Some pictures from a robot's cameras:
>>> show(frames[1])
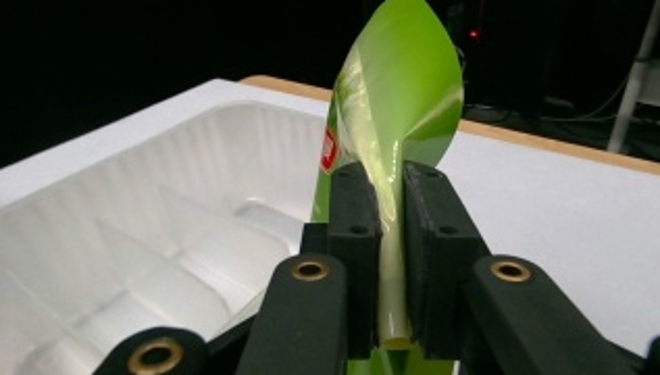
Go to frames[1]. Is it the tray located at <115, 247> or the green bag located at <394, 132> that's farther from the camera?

the tray

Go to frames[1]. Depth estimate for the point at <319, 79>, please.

161.7cm

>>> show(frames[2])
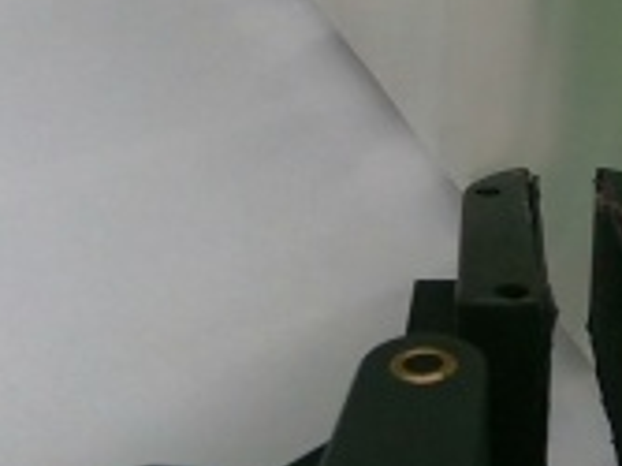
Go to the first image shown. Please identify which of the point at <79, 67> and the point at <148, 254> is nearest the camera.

the point at <148, 254>

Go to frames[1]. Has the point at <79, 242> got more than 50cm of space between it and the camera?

no

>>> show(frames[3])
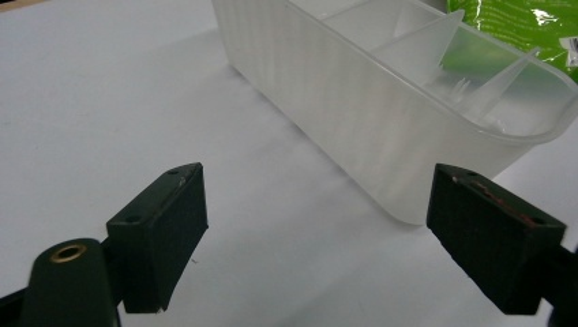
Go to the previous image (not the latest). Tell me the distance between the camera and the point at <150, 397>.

15.0cm

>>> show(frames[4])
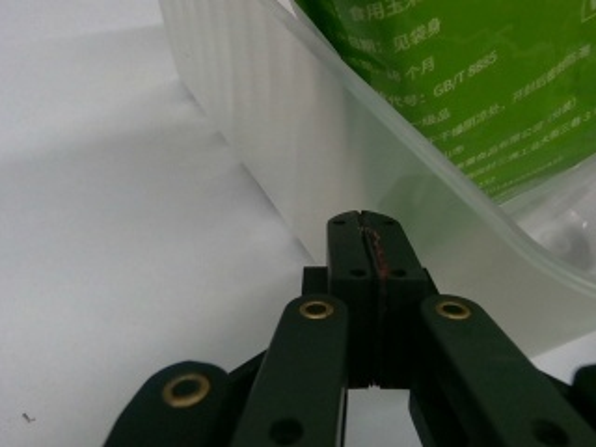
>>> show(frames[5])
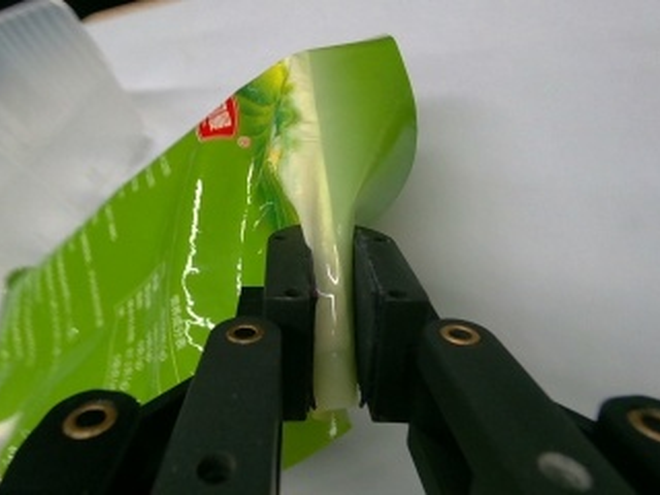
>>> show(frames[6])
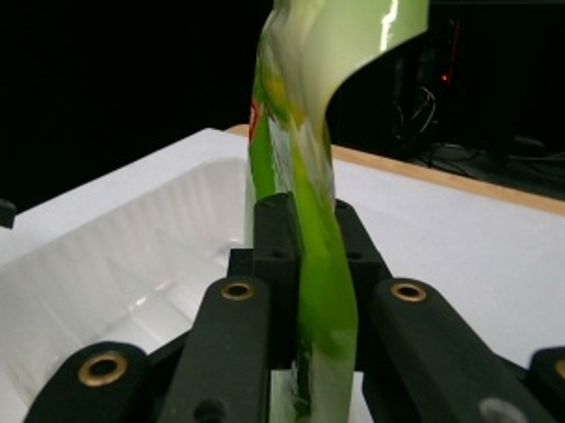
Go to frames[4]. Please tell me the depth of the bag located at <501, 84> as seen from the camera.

10.4cm

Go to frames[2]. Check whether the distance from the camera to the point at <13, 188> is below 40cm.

yes

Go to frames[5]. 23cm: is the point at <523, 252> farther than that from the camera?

no

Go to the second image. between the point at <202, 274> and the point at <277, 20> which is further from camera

the point at <277, 20>

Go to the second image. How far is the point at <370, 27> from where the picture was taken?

16.6cm

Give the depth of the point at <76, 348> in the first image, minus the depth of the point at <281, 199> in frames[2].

11.4cm

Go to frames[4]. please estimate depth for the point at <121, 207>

17.5cm

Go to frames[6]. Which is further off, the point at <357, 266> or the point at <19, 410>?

the point at <19, 410>

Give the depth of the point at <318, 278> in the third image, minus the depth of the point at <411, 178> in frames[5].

-2.8cm

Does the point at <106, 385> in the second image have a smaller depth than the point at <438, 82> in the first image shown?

no

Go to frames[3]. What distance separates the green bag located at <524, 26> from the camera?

26.8cm

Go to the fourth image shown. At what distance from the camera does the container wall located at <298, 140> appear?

12.7cm

